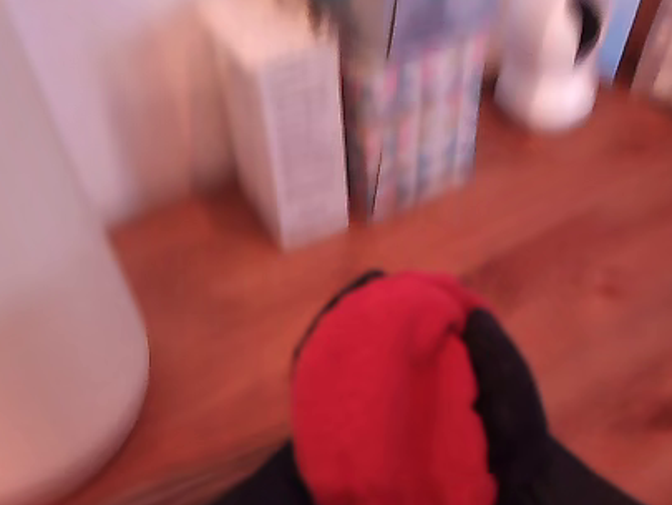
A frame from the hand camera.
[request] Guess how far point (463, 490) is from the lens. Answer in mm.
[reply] 83 mm.
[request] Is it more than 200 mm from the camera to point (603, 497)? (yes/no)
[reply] No.
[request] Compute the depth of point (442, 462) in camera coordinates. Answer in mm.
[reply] 84 mm.
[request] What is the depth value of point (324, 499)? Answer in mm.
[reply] 86 mm.
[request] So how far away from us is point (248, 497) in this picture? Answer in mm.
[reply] 91 mm.
